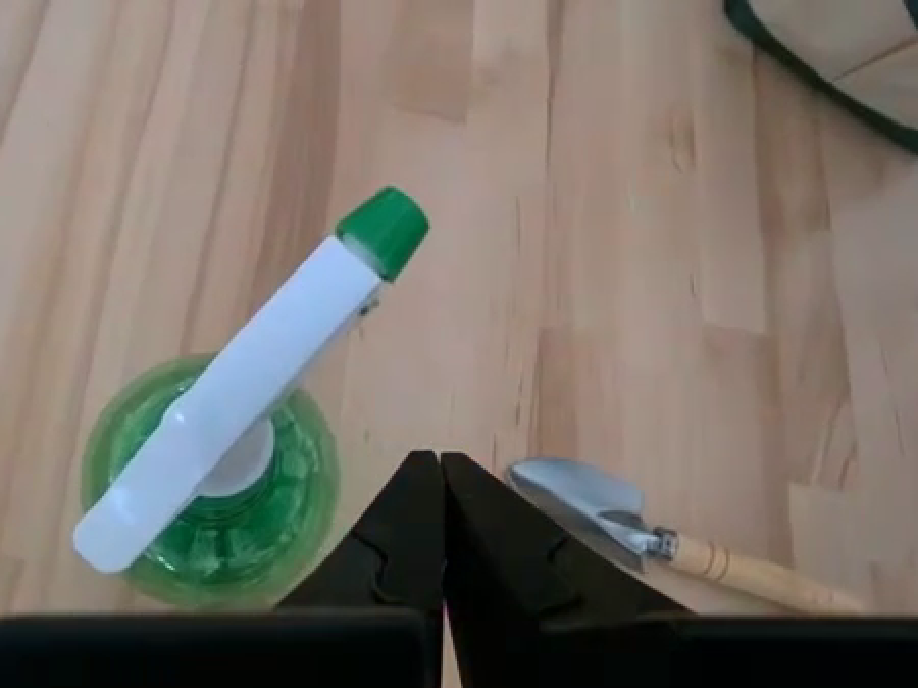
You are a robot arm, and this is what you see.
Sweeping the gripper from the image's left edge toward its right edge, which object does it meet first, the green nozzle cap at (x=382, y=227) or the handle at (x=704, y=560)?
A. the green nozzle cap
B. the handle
A.
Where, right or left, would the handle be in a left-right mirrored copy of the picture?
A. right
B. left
B.
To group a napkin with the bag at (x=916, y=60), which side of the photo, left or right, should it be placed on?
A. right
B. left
A.
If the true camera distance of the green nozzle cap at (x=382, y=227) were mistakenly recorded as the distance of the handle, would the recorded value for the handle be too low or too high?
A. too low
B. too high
A.
